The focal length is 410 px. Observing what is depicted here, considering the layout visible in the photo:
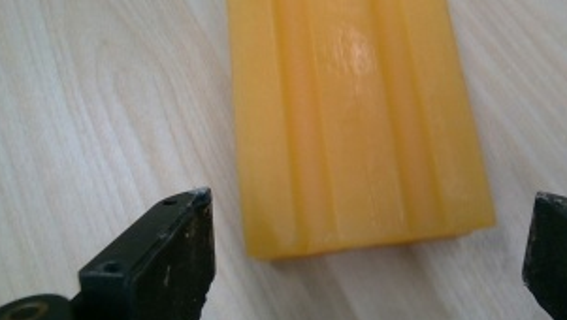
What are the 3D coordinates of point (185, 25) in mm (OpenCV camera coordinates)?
(-38, -53, 170)

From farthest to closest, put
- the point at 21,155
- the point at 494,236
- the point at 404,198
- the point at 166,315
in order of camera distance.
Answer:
1. the point at 21,155
2. the point at 494,236
3. the point at 404,198
4. the point at 166,315

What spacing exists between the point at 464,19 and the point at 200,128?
11.2 cm

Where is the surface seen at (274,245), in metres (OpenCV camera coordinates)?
(-0.002, 0.024, 0.115)

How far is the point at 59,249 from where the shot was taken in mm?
151

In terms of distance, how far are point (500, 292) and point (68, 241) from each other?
0.151 metres

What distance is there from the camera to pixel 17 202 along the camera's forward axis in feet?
0.515

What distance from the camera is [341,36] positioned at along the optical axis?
13.0cm

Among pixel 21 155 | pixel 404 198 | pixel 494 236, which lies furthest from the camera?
pixel 21 155

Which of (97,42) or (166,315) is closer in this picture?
(166,315)

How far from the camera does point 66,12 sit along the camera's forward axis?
0.177m

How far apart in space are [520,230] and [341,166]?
7.2 cm

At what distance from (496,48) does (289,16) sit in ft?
0.274

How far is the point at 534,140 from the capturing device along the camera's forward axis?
0.142 m

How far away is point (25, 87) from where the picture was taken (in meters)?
0.170

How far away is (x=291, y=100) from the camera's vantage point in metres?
0.126

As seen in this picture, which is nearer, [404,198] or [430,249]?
[404,198]

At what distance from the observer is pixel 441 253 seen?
136 millimetres

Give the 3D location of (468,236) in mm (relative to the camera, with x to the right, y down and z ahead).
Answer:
(65, 27, 136)

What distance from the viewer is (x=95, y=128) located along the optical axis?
162 mm

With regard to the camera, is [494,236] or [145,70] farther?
[145,70]

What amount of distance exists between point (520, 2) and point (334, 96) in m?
0.098
